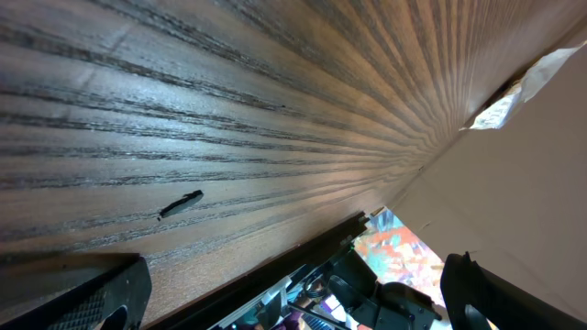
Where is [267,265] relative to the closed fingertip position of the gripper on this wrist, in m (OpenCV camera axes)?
(-0.023, 0.057, 0.177)

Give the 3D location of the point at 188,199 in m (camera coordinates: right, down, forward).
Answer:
(-0.031, 0.010, 0.087)

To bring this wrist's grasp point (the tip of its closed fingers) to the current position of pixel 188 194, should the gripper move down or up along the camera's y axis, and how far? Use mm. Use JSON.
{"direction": "up", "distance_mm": 25}

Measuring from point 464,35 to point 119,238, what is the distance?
6.39 inches

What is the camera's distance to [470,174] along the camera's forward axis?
2.298 ft

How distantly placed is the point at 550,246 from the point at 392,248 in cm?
103.7

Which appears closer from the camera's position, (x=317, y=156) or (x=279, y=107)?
(x=279, y=107)

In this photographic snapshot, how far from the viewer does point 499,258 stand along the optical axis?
0.683 meters

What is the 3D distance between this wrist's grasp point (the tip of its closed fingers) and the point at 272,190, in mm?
42

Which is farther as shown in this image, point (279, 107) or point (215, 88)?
point (279, 107)

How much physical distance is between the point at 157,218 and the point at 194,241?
0.114ft

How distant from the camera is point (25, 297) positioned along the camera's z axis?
0.071m

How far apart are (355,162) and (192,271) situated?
116mm

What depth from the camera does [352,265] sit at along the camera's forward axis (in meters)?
0.392

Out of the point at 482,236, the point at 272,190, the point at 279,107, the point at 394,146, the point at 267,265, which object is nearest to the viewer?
the point at 279,107

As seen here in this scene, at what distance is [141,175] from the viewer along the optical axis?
6.5 cm

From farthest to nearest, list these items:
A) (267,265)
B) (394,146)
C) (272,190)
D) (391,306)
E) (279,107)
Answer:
(391,306) > (267,265) > (394,146) > (272,190) > (279,107)

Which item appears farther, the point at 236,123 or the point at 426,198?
the point at 426,198

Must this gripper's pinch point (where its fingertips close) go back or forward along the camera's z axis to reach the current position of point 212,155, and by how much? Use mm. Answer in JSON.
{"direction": "back", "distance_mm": 17}

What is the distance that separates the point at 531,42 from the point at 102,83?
399mm

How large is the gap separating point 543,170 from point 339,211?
0.565 meters

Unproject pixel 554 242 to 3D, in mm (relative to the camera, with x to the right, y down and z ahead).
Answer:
(554, 163, 625)

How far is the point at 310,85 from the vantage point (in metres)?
0.083

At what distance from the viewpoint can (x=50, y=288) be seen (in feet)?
0.246

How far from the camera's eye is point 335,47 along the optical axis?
76 mm

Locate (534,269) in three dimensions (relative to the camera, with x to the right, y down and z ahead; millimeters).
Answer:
(530, 230, 648)

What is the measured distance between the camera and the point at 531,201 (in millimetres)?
640
